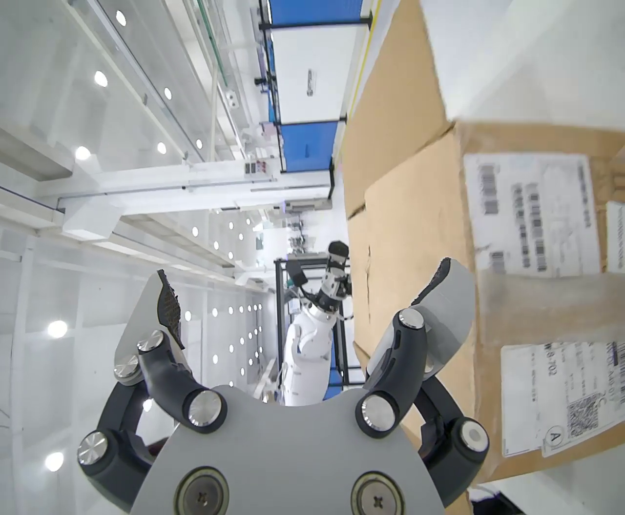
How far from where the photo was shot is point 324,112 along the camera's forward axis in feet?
11.51

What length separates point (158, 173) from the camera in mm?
4086

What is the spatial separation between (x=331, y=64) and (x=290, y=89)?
62.2 centimetres

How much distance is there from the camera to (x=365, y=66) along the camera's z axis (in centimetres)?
256.9

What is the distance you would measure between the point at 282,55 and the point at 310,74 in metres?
0.43

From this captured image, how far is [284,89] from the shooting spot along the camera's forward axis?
10.203 feet

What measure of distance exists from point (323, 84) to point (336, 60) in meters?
0.36

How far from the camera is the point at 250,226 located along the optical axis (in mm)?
7101

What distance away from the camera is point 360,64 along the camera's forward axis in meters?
2.74

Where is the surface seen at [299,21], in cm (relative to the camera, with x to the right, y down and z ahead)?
(0.5, -236.1, 228.0)

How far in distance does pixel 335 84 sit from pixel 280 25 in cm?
101.3

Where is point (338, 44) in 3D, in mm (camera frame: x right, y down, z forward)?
(451, -2343, 2538)

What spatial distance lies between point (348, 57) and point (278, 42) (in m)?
0.84

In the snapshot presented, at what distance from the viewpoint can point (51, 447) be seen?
2618 mm

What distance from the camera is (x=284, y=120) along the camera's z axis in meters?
3.62

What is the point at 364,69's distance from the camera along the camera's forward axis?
260.8 cm

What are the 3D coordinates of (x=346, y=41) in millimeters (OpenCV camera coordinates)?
(535, -2353, 2504)
